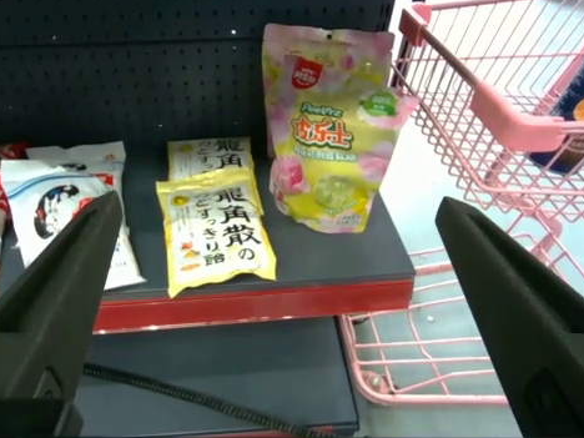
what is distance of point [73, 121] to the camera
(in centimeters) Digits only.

57.5

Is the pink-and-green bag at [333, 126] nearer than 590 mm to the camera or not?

Yes

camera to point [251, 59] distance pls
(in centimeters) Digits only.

55.8

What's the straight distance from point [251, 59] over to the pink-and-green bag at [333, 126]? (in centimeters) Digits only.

18.7

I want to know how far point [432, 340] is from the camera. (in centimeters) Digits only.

90.5

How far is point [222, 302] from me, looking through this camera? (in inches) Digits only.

17.7

